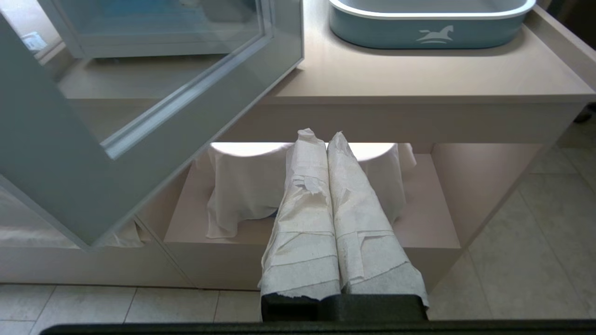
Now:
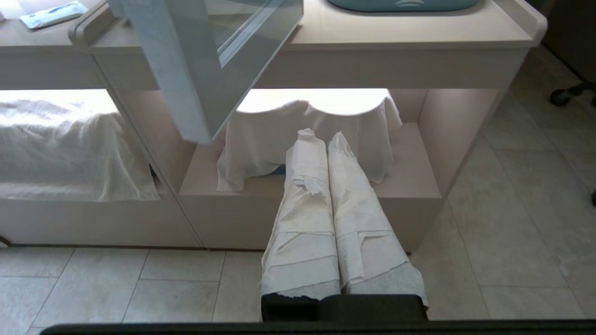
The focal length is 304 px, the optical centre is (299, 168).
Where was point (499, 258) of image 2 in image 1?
[521, 301]
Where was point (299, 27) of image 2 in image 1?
[297, 70]
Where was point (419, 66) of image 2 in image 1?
[446, 120]
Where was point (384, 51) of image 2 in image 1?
[404, 105]
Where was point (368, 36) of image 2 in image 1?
[383, 86]
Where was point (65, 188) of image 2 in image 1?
[36, 233]
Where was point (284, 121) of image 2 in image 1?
[281, 165]
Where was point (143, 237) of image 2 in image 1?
[128, 277]
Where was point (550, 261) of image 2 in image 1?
[578, 305]
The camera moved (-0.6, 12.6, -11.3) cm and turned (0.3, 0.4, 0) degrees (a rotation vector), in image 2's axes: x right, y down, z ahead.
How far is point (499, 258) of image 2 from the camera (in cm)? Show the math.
Match in image 1: (521, 301)
Lens distortion: small
Corrected for the turn = (521, 301) rotated by (-0.3, -0.4, 0) degrees = (518, 302)
Shift in y = 302 − 258 = 44 px
Pixels from centre = 302 − 168 = 134 px
Depth = (focal length × move down − pixels from centre × move ahead) ÷ shift = (304 × 12.6 − 134 × (-11.3)) ÷ 44 = (3830.4 − (-1514.2)) ÷ 44 = 5344.6 ÷ 44 = 121.5 cm
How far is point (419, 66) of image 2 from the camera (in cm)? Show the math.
Match in image 1: (446, 120)
Lens distortion: small
Corrected for the turn = (446, 120) rotated by (-0.3, -0.4, 0) degrees = (443, 122)
Shift in y = 122 − 66 = 56 px
Pixels from centre = 122 − 168 = -46 px
Depth = (focal length × move down − pixels from centre × move ahead) ÷ shift = (304 × 12.6 − (-46) × (-11.3)) ÷ 56 = (3830.4 − 519.8) ÷ 56 = 3310.6 ÷ 56 = 59.1 cm
